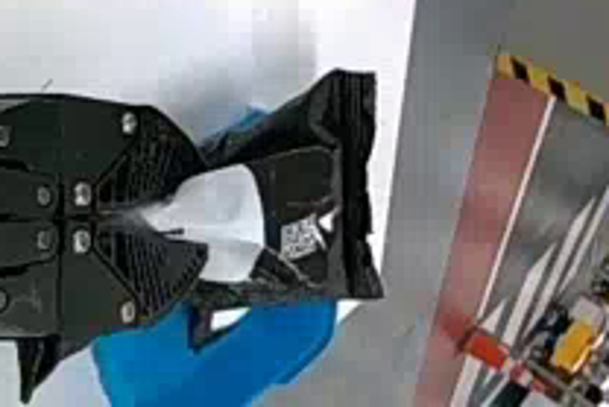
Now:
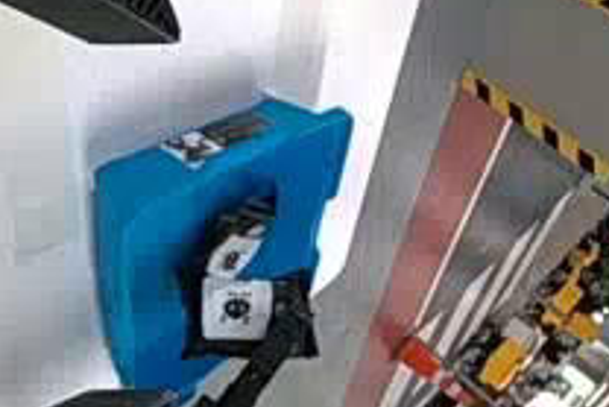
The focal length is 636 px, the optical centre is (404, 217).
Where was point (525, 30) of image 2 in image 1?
[558, 1]
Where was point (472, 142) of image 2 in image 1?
[515, 122]
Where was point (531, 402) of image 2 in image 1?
[608, 380]
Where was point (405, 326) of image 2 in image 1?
[468, 318]
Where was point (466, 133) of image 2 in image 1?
[506, 113]
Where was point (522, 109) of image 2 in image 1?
[564, 85]
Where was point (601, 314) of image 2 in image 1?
out of view
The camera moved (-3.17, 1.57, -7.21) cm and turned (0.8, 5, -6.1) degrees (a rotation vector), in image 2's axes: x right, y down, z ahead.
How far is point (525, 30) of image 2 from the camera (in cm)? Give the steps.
Match in image 1: (558, 1)
Lens distortion: small
Corrected for the turn = (558, 1) rotated by (-0.8, -5, 6.1) degrees = (521, 29)
Disparity in x = 521 - 525 = -4 px, too small to triangulate
Depth by eye ~ 260.2 cm
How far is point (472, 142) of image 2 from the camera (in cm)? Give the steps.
Match in image 1: (515, 122)
Lens distortion: small
Corrected for the turn = (515, 122) rotated by (-0.8, -5, 6.1) degrees = (467, 141)
Disparity in x = 467 - 472 = -5 px, too small to triangulate
Depth by eye ~ 362.4 cm
